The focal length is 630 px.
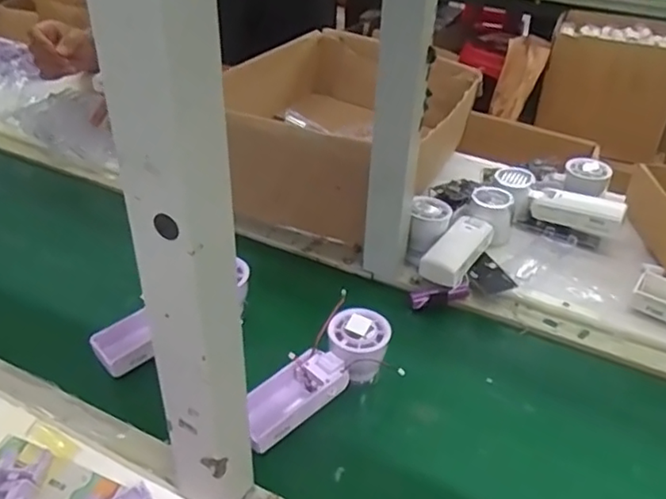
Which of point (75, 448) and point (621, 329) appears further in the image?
point (621, 329)

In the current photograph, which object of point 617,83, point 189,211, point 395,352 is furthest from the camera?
point 617,83

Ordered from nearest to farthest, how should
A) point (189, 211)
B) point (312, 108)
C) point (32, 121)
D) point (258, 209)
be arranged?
point (189, 211) < point (258, 209) < point (32, 121) < point (312, 108)

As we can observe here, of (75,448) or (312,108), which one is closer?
(75,448)

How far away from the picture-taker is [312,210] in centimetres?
78.0

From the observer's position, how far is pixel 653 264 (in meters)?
0.742

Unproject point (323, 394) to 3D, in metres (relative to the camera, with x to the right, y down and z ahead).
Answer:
(-0.009, 0.130, 0.561)

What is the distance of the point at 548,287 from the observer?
0.707 m

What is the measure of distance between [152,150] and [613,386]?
0.515 metres

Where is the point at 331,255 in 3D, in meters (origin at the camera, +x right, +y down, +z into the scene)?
(-0.002, 0.007, 0.760)

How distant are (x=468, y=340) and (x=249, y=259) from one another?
0.265 m

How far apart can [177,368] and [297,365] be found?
201 mm

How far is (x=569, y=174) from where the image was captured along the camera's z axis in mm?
841

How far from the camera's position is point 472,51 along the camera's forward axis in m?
2.187

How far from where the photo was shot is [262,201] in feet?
2.488

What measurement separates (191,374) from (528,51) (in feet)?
5.917

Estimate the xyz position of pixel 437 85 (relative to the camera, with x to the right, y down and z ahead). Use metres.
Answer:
(0.155, -0.244, 0.928)

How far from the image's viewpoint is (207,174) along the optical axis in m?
0.323

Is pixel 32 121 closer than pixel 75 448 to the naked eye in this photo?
No

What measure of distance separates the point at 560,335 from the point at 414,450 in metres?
0.225

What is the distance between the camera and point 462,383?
0.615 meters

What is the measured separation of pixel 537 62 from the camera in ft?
6.081

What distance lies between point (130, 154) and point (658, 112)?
73.22 inches
